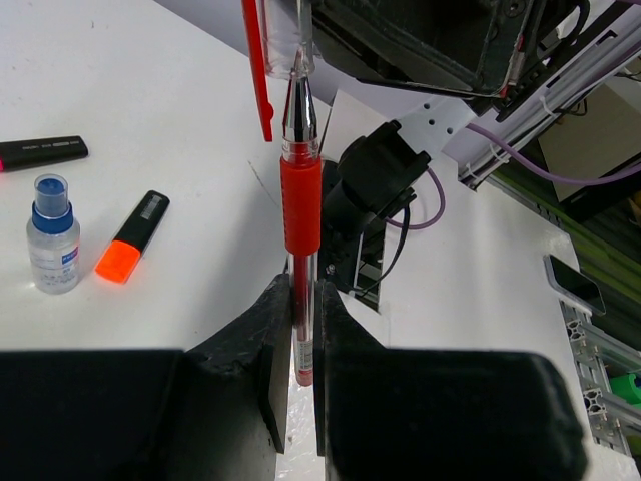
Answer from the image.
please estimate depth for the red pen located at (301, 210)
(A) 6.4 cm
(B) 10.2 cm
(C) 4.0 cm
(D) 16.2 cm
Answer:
B
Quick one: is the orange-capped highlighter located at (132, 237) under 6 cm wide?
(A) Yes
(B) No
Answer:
A
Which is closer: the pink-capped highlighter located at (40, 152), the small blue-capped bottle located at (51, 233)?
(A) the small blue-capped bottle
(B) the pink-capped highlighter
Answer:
A
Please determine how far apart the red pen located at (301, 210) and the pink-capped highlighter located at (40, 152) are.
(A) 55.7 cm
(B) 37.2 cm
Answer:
B
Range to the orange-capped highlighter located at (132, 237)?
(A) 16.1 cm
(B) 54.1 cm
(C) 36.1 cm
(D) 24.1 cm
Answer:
C
